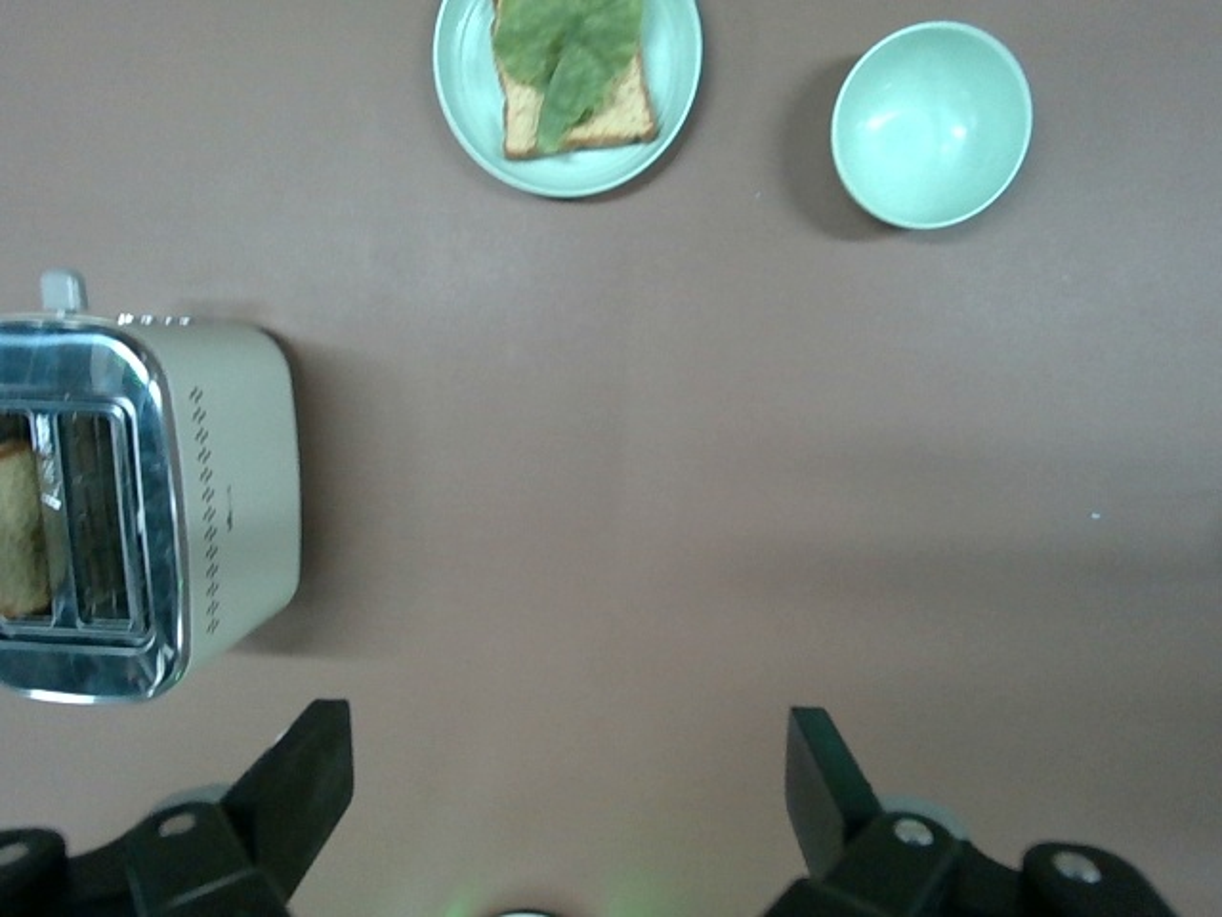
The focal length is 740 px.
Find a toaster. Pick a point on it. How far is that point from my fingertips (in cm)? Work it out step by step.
Where the fingertips would meet: at (570, 746), depth ≈ 16.4 cm
Toaster: at (149, 472), depth ≈ 45.2 cm
Ahead = object depth − fingertip depth = 45.2 − 16.4 = 28.8 cm
Right of the fingertips ≈ -27.7 cm
Down from the fingertips ≈ -5.9 cm
Straight-line distance = √(ahead² + right² + down²) = √(28.8² + (-27.7)² + (-5.9)²) = 40.4 cm
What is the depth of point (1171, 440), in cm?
58.7
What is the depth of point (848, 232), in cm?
57.4
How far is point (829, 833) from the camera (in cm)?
11.9
